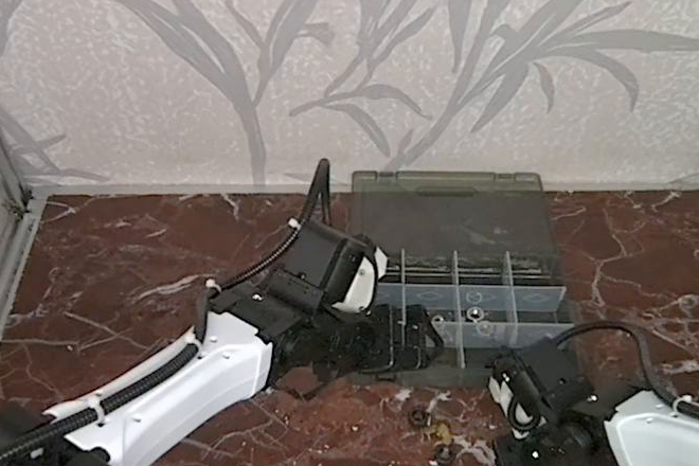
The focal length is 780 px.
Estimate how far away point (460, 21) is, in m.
1.06
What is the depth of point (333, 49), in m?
1.09
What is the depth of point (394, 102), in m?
1.17
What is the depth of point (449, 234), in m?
1.20
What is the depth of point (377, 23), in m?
1.06
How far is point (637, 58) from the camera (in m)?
1.11
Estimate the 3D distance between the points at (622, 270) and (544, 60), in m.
0.33
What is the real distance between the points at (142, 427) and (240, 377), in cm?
10.5
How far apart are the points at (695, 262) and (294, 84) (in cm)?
64.5
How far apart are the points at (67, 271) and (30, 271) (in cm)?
5.7
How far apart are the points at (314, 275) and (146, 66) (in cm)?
56.6
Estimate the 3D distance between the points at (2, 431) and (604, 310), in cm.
84.3
